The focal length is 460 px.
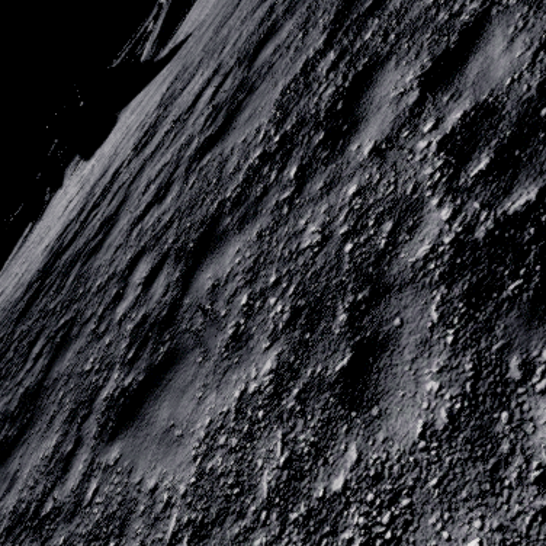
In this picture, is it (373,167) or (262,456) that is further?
(373,167)

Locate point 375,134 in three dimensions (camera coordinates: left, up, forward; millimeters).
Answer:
(-785, 1027, 3656)

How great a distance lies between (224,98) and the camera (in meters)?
7.85

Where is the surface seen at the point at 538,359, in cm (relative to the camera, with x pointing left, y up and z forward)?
(-106, -35, 180)

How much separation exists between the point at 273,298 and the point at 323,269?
0.51m

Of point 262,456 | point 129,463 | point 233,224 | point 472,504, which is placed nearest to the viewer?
point 472,504

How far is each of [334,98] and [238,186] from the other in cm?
139

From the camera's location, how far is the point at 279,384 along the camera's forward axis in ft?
9.69

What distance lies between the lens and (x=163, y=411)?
157 inches

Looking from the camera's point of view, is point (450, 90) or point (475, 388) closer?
point (475, 388)

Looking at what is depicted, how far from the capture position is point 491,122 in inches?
108

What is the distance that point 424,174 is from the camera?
295 cm

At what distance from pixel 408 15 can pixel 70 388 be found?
589cm

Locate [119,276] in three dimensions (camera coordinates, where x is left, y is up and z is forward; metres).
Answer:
(2.32, -0.10, 7.19)

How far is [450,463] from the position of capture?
1.83 meters

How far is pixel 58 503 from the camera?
4.72 metres

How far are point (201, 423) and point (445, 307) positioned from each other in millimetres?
2049

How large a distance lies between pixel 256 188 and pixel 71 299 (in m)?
5.56

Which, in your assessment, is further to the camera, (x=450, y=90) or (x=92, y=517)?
(x=92, y=517)

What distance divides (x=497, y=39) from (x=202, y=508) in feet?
11.7

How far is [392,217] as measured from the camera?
2.97 meters

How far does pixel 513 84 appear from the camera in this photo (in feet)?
9.12

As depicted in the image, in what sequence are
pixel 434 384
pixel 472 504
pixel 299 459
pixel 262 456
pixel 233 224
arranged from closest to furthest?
pixel 472 504, pixel 434 384, pixel 299 459, pixel 262 456, pixel 233 224
